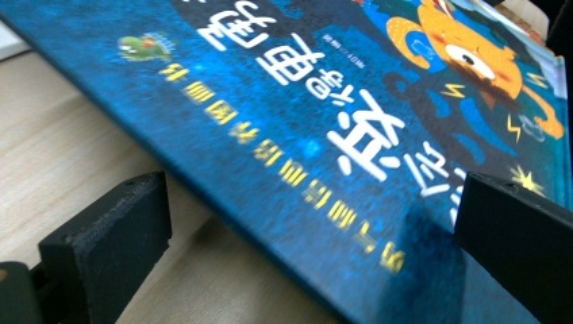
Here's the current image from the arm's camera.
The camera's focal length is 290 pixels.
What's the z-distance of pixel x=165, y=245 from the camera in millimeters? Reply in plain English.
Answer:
Maybe 82 millimetres.
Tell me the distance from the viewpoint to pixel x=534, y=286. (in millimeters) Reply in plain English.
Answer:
66 millimetres.
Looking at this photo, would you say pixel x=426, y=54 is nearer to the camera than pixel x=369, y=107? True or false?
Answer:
False
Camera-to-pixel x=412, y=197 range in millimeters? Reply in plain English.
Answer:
About 96 millimetres.
